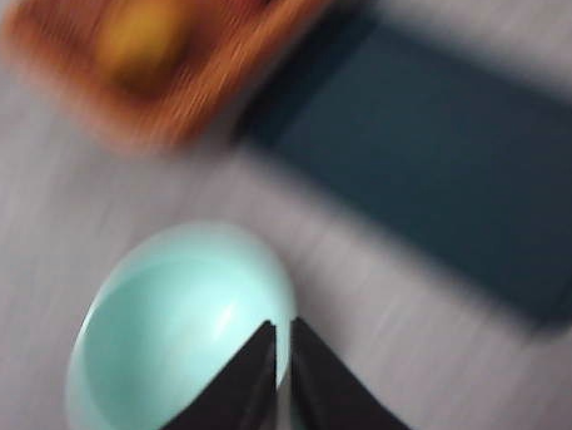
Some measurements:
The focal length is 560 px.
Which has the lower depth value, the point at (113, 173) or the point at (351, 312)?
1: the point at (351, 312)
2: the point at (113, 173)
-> 1
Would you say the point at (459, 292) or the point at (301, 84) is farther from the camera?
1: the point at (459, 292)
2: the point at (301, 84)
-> 2
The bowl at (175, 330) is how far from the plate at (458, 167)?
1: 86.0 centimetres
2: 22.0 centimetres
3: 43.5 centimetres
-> 2
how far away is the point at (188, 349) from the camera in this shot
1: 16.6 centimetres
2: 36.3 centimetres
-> 2
